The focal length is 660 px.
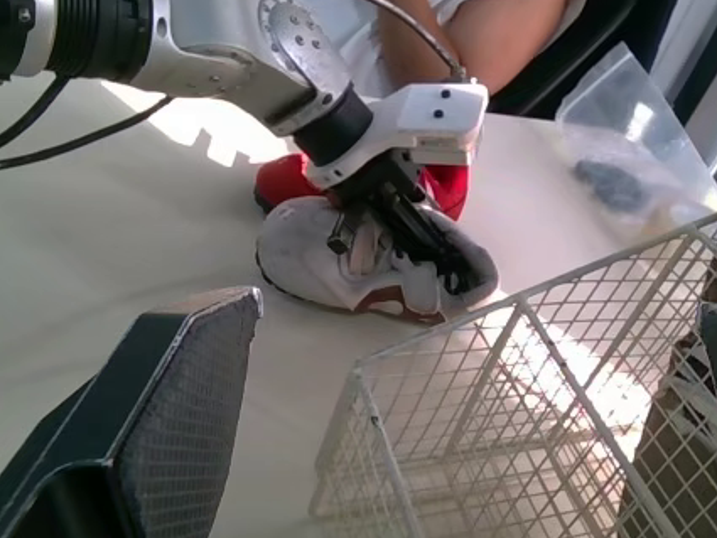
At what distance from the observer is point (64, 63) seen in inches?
11.71

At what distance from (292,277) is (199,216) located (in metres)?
0.098

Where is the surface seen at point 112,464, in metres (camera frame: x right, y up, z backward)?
(-0.022, -0.018, -0.061)

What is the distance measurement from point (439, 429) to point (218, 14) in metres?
0.246

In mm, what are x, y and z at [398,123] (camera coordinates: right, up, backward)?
(23, 80, -366)

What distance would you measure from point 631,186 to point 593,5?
41.1 cm

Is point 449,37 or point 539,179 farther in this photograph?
point 449,37

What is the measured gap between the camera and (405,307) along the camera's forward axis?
1.428 feet

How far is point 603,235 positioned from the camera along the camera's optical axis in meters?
0.619

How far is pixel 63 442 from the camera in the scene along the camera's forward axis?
0.063 metres

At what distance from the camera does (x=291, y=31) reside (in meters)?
0.347

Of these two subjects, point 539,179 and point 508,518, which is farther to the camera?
point 539,179

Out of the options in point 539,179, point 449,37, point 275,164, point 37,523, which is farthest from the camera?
point 449,37

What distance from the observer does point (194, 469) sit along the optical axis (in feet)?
0.257

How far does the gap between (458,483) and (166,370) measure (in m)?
0.306

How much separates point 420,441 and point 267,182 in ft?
0.697

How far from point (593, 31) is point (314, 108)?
70.7 cm

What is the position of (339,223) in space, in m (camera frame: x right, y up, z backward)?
(-0.011, 0.028, -0.414)

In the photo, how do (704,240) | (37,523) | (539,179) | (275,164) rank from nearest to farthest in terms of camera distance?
(37,523) → (704,240) → (275,164) → (539,179)

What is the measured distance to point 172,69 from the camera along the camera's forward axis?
315 mm

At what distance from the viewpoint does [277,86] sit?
345 mm

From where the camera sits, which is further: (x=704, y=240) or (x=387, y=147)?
(x=387, y=147)

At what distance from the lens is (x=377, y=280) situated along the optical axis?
0.415 m
